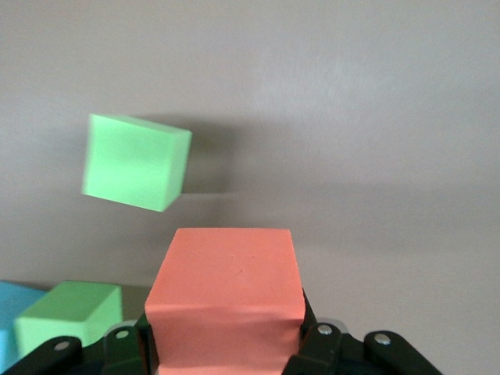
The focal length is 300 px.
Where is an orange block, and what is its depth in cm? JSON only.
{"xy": [226, 306], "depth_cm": 11.5}
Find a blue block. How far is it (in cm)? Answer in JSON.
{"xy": [16, 297], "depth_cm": 29.8}
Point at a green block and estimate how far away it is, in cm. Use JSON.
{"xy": [136, 155], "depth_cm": 22.0}
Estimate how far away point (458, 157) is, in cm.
26.8
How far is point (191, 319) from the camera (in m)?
0.116
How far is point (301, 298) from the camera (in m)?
0.120
